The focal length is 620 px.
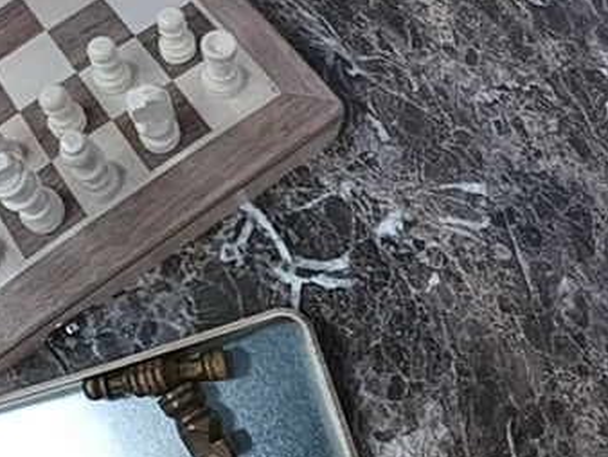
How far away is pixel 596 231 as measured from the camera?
277mm

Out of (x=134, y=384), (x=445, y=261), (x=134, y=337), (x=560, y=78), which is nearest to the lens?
(x=134, y=384)

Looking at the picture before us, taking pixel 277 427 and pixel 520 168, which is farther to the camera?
pixel 520 168

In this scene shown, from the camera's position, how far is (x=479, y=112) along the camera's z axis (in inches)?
11.38

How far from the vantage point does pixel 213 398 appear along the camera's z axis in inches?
9.44

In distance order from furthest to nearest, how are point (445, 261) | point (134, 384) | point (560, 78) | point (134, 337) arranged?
1. point (560, 78)
2. point (445, 261)
3. point (134, 337)
4. point (134, 384)

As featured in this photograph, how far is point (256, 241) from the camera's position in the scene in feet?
0.858

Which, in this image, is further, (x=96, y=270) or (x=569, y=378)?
(x=569, y=378)

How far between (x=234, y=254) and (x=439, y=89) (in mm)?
128

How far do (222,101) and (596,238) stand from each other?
0.610 feet

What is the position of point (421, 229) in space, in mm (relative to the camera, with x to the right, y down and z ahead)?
(52, 0, 269)

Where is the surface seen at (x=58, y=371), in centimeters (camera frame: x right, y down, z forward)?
(-10.2, 6.0, 23.9)

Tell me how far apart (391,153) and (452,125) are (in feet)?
0.115

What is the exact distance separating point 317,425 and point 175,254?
93mm

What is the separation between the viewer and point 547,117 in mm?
292

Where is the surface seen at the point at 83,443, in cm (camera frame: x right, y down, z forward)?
(-8.9, 8.8, 23.0)

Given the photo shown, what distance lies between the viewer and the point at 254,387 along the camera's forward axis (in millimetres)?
243

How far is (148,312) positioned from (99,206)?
0.161 ft

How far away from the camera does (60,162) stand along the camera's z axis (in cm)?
23.8

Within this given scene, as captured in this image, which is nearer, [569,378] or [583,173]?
[569,378]

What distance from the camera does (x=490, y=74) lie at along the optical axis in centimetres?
29.6

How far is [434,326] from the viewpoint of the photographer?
0.258m

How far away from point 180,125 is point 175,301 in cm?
7.3
